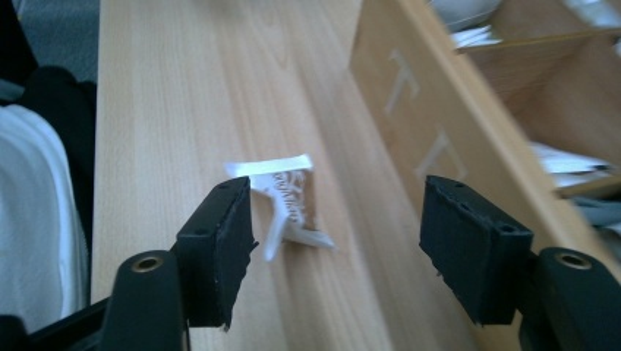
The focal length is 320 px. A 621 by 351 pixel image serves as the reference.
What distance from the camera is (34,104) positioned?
268 millimetres

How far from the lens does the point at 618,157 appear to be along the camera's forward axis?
0.142 meters

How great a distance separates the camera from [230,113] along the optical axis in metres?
0.205

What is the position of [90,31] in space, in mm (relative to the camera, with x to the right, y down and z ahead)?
(-796, -528, 1145)

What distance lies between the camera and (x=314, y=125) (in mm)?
204

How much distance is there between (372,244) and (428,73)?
0.289 ft

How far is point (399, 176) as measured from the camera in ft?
0.615

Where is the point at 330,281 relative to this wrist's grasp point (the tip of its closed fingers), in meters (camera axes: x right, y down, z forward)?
(0.001, 0.043, 0.044)

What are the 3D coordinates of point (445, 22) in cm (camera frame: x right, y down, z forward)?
(7.9, -8.9, 18.1)

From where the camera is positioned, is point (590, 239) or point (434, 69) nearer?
point (590, 239)

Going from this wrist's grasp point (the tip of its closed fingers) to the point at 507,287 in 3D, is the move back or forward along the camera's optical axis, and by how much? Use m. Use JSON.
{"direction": "back", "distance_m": 0.042}

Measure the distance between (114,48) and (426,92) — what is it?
0.219m

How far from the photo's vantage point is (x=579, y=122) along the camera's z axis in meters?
0.156

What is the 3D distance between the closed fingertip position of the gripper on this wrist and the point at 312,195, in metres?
0.062

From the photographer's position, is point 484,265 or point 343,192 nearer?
point 484,265

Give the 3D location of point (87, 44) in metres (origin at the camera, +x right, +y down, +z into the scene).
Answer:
(-0.782, -0.465, 1.109)

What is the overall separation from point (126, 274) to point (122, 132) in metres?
0.160

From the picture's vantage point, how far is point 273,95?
0.705 ft

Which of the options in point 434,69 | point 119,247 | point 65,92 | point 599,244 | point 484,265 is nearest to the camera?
point 484,265

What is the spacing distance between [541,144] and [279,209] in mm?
151

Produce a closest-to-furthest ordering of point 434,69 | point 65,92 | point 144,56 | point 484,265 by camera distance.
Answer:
1. point 484,265
2. point 434,69
3. point 144,56
4. point 65,92

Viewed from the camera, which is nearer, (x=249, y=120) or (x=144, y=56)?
(x=249, y=120)

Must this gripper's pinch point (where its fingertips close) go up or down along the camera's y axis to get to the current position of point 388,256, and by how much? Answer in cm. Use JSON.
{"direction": "down", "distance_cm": 3.3}

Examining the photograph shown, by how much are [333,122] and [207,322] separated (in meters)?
0.157

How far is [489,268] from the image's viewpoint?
0.069m

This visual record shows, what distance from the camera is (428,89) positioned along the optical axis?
146 millimetres

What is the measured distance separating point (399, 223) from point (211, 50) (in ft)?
0.590
